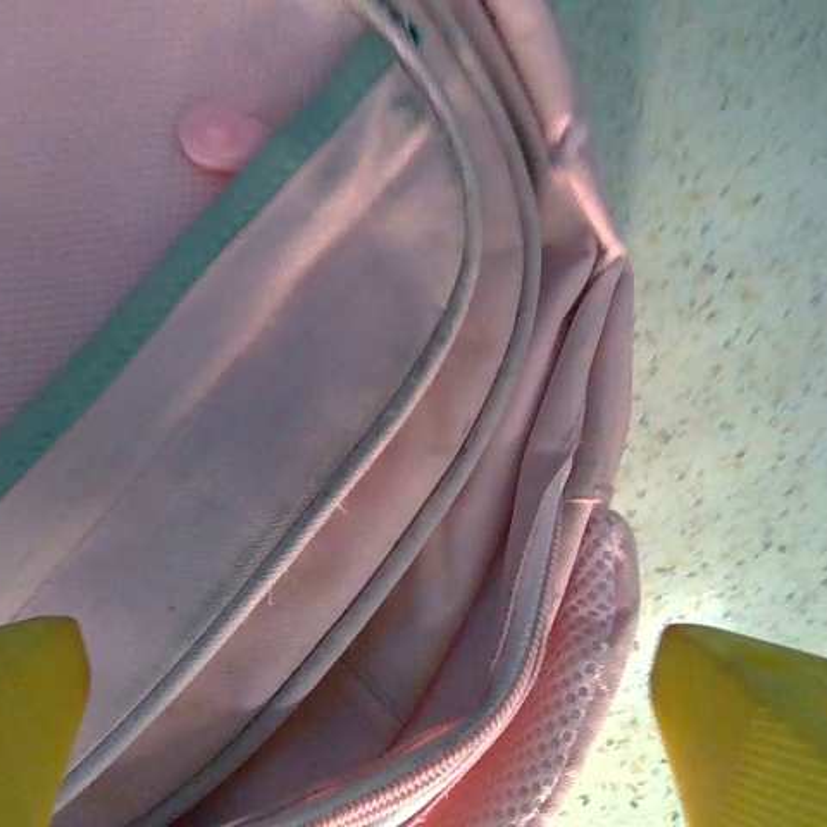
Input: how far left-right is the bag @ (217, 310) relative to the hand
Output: 0.031 m to the left.
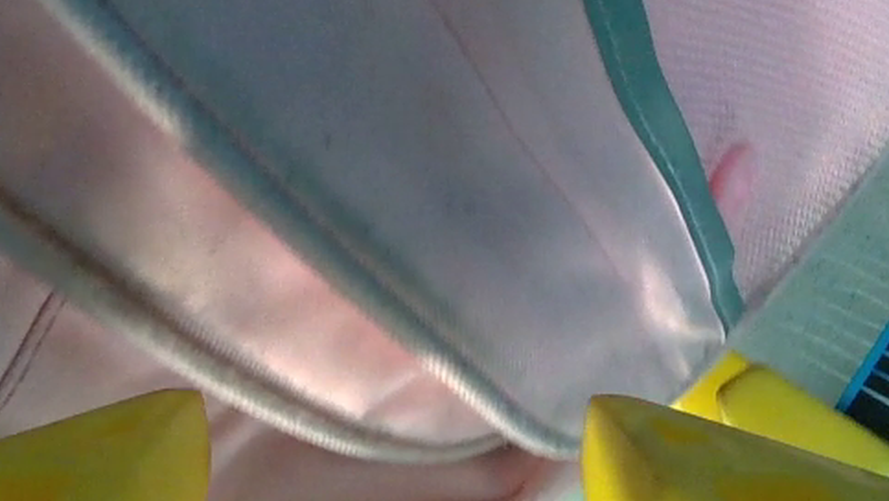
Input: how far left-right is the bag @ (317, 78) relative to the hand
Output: 0.010 m to the left.
